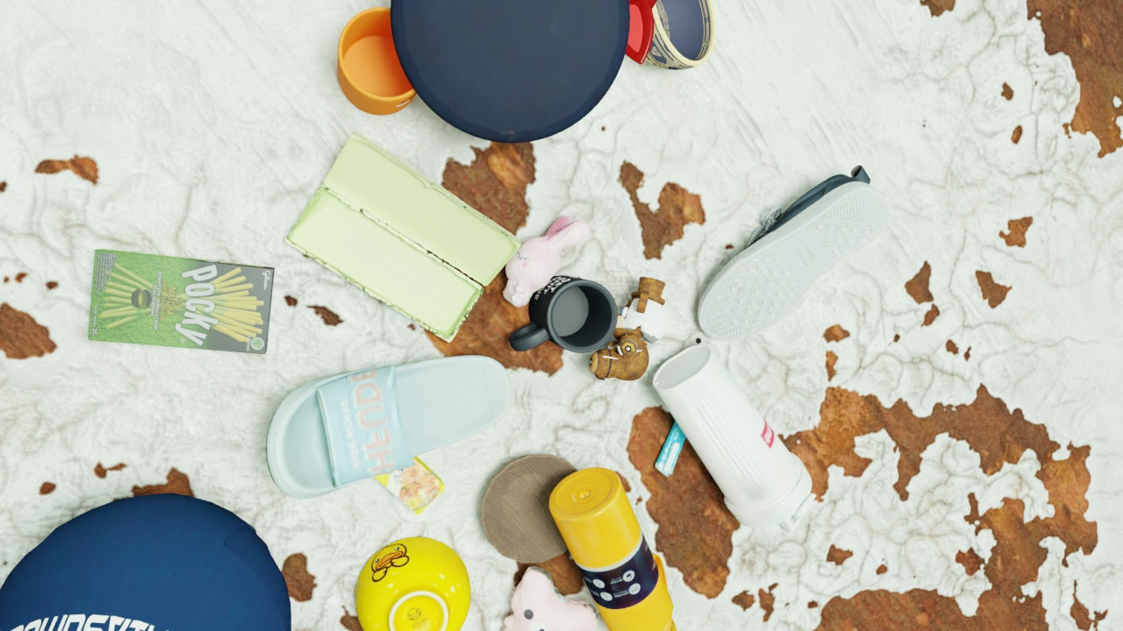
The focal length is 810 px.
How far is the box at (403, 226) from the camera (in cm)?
77.1
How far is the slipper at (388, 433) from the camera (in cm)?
75.1
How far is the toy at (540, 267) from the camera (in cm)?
80.0
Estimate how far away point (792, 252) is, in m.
0.821
